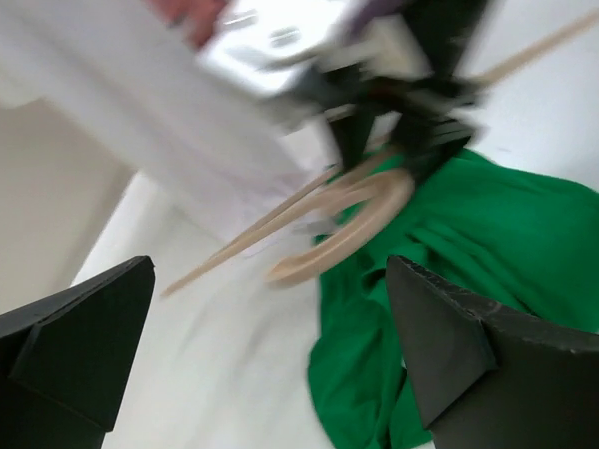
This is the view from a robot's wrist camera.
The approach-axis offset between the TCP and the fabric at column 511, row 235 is 13.5 cm.
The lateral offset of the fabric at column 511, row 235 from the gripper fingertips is 22.0 cm to the right.
